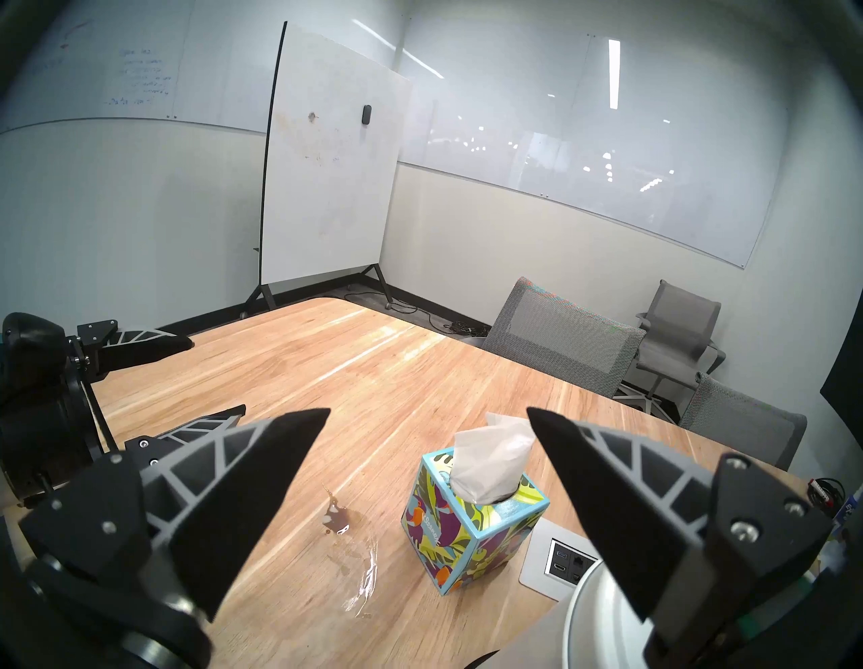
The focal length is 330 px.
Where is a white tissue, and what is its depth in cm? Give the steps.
Pixel: (495, 457)
Edge pixels: (453, 455), (526, 464)
Span in pixels = √((526 − 453)² + (464 − 455)²) = 74 px
True span ≈ 7.5 cm
Depth = focal length × true span ÷ span in pixels = 330 × 7.5 ÷ 74 = 33.4 cm
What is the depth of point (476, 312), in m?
2.752
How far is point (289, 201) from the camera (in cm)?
188.0
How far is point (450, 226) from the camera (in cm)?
264.9
